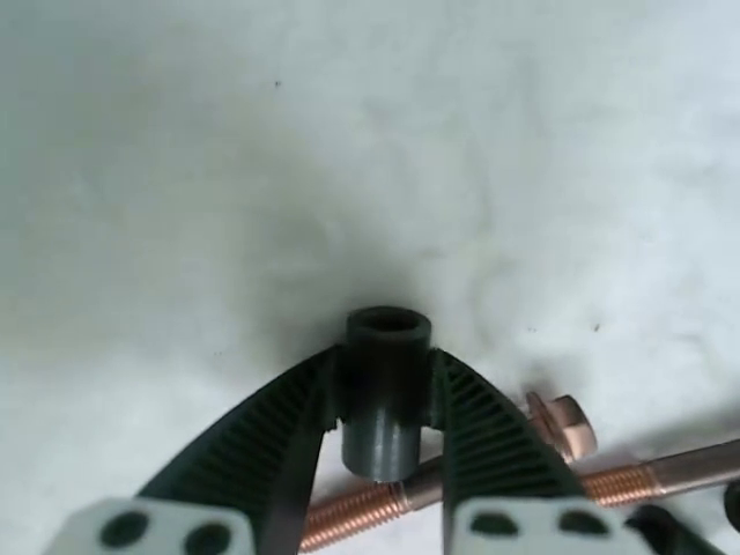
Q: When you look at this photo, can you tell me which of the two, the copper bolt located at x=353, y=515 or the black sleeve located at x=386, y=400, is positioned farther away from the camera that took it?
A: the copper bolt
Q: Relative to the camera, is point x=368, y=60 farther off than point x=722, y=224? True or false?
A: false
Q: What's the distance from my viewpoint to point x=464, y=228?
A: 0.137 metres
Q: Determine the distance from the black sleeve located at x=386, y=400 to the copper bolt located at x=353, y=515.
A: 0.049 metres
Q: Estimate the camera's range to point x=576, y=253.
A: 0.142 metres
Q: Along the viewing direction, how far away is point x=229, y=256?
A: 0.132 metres
